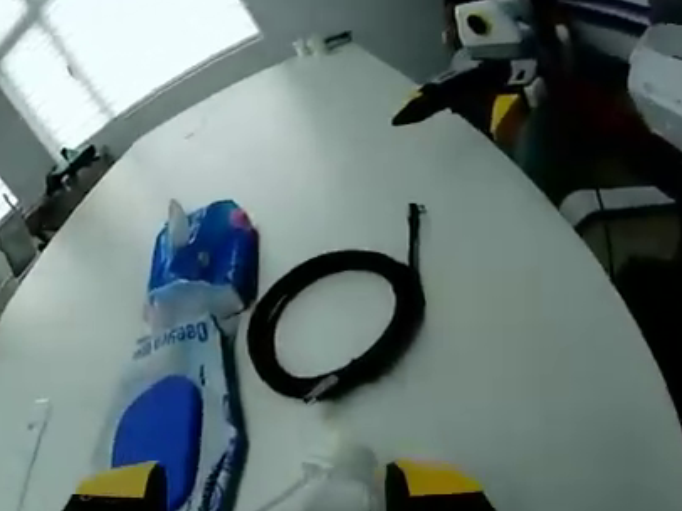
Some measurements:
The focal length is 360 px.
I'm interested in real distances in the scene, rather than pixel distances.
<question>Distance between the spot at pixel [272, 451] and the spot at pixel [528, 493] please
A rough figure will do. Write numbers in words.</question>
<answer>One hundred fifty-seven millimetres</answer>
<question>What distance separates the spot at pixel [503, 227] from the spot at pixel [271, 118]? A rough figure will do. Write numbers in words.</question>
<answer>Six hundred sixteen millimetres</answer>
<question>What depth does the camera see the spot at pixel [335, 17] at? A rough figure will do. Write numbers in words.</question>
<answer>One thousand seven hundred fourteen millimetres</answer>
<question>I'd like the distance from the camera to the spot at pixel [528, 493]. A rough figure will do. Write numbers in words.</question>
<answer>One hundred thirty-five millimetres</answer>
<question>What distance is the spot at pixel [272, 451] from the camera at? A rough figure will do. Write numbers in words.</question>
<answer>One hundred ninety-eight millimetres</answer>
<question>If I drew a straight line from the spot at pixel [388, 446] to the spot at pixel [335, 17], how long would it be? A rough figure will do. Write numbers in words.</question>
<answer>Two thousand one hundred twenty-five millimetres</answer>
